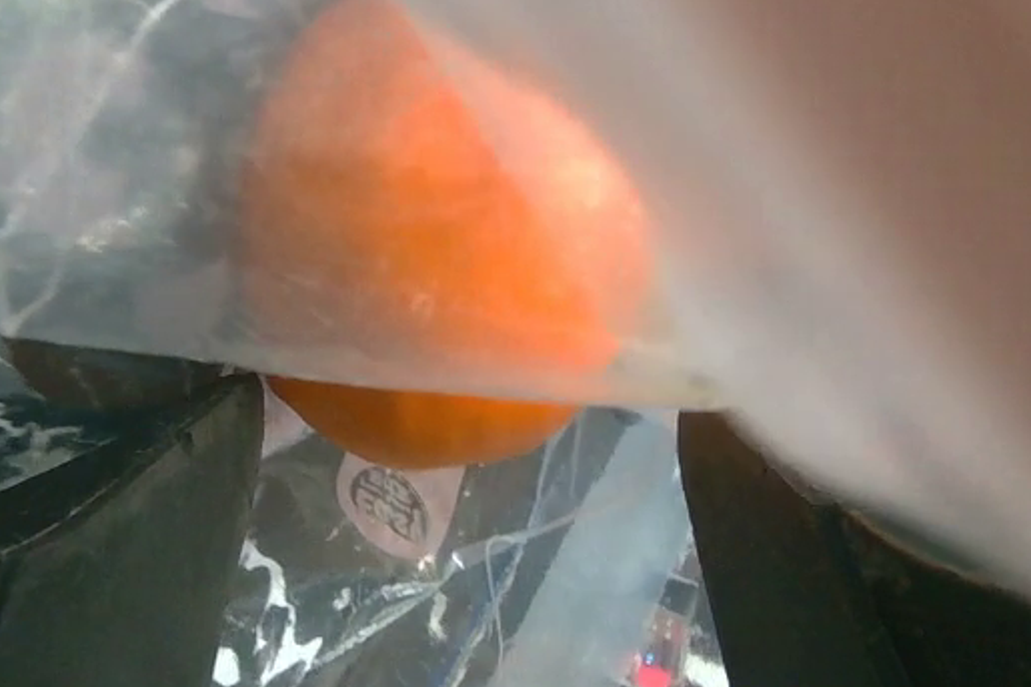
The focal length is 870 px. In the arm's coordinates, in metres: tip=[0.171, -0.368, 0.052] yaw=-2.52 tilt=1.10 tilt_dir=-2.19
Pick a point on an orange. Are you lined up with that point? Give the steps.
Orange: pixel (443, 223)
Spot straight below the gripper: (464, 395)
Error right in the image ≈ 0.005 m (as if seen from straight overhead; perspective puts the point's pixel left of the landing spot)
Error up in the image ≈ 0.030 m
Image right, in the arm's axes = (cos(yaw), sin(yaw)) = (cos(-2.52), sin(-2.52)) = (-0.813, -0.582)
Image up, in the arm's axes = (-sin(yaw), cos(yaw)) = (0.582, -0.813)
Move = error right × image right + error up × image up = 0.005 × (-0.813, -0.582) + 0.030 × (0.582, -0.813) = (0.013, -0.027) m
New position = tip + move = (0.171, -0.368) + (0.013, -0.027) = (0.184, -0.395) m
Distance to move = √(0.013² + (-0.027)²) = 0.030 m
Lined up (within 0.02 m)? 0.030 ≥ 0.02, so no
